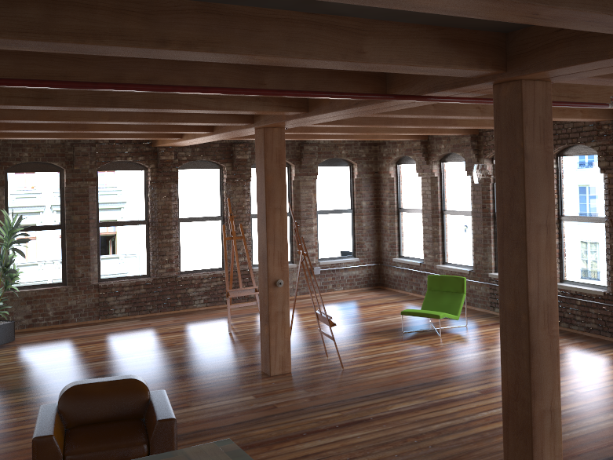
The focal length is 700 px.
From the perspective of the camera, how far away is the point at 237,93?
4.60 m

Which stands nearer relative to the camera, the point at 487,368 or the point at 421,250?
the point at 487,368

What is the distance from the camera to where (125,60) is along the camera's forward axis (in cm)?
488

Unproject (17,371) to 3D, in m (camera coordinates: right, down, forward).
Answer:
(-3.79, 1.85, 9.49)

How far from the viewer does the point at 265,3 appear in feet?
12.0

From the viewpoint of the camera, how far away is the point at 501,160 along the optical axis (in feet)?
16.1

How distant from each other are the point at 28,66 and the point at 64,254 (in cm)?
828

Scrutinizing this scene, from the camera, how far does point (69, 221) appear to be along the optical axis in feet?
40.3

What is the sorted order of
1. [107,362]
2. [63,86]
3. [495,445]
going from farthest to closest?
[107,362] > [495,445] > [63,86]

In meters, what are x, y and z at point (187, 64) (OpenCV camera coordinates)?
(-0.88, -1.22, 5.08)

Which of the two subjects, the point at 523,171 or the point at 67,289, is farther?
the point at 67,289

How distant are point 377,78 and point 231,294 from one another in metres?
6.39

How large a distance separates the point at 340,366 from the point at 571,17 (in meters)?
6.74

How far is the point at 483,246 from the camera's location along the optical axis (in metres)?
12.2

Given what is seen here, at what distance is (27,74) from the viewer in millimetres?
4601

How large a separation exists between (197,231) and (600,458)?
8.99 meters

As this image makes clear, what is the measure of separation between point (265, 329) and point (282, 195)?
1.69 meters

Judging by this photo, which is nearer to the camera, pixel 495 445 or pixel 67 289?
pixel 495 445

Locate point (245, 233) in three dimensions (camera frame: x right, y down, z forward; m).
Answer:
(-1.20, 0.06, 13.75)

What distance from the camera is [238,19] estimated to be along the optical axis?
3702 mm

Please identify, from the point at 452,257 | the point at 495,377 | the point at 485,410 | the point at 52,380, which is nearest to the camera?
the point at 485,410

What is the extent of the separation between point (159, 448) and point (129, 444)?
0.23 metres

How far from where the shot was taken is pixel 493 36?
4523 mm
